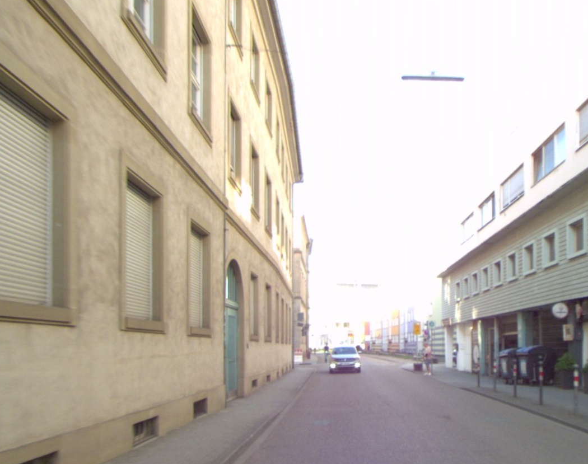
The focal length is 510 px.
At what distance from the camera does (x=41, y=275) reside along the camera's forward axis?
5812 mm

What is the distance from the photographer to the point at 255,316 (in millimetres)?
17714

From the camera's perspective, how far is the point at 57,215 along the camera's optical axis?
5944mm

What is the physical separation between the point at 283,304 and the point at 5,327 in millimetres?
20361

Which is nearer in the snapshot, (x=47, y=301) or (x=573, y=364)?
(x=47, y=301)

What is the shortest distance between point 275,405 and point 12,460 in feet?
32.3

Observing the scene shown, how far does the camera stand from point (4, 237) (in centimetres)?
536

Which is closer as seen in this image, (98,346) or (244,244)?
(98,346)

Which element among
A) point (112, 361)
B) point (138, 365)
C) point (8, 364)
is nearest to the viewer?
point (8, 364)

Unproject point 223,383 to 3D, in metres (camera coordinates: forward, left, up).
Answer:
(12.11, 1.67, -3.66)

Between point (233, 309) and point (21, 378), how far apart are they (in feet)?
32.3

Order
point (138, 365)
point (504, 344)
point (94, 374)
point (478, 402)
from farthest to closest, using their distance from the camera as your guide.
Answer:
1. point (504, 344)
2. point (478, 402)
3. point (138, 365)
4. point (94, 374)

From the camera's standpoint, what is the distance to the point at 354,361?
2701 cm

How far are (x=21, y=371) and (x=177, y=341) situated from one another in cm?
427

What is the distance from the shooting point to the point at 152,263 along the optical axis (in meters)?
8.62

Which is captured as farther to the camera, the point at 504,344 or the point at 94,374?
the point at 504,344

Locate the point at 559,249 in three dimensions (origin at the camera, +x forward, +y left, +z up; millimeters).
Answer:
(16096, -8777, -549)

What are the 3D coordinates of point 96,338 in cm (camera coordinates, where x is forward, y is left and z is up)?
(647, 238, -135)

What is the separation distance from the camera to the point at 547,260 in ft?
56.2

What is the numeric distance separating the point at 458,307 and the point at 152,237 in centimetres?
2472

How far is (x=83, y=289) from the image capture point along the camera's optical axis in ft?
20.6

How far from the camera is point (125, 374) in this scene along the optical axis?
281 inches

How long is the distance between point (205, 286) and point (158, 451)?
4.34 m
